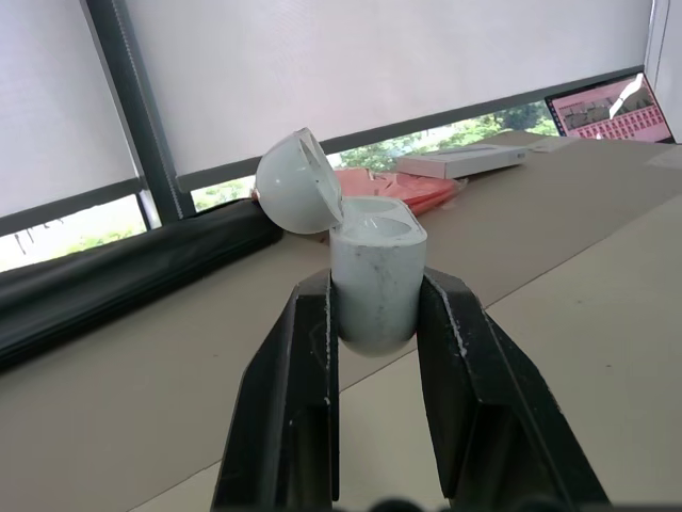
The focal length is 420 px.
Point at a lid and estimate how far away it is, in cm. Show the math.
Position in the image: (296, 181)
Endpoints: (275, 146), (320, 231)
Span in pixels = sqrt((320 - 275)^2 + (231 - 146)^2) = 96 px
Real span ≈ 1.9 cm
Distance from the camera = focal length * real span / span in pixels = 420 * 1.9 / 96 = 8.3 cm
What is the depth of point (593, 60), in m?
1.08
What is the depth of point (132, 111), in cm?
62.7
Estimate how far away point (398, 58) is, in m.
0.82
